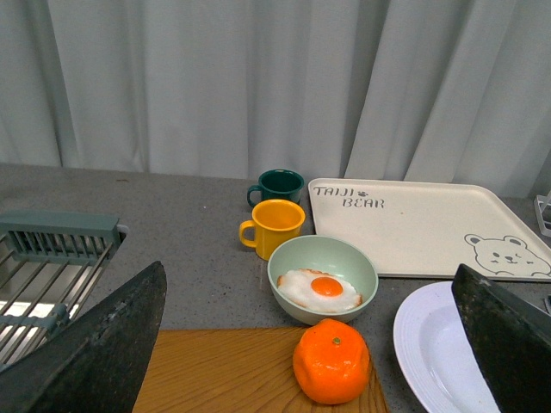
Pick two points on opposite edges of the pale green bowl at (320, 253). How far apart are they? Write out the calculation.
Physical size ~ 13.4 cm
Edge pixels: (270, 283), (377, 274)
Apparent size = sqrt((377 - 270)**2 + (283 - 274)**2) = 107 px
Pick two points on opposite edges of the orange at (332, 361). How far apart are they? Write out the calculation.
Physical size ~ 7.3 cm
Edge pixels: (293, 361), (369, 361)
Apparent size = 369 - 293 = 76 px
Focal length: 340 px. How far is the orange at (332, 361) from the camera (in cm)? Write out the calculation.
Distance from the camera = focal length * physical size / apparent size = 340 * 7.3 / 76 = 32.7 cm
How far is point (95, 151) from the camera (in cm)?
70.4
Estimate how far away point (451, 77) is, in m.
0.585
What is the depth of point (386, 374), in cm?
37.9
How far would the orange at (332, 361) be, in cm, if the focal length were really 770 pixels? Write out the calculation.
Distance from the camera = focal length * physical size / apparent size = 770 * 7.3 / 76 = 74.0 cm
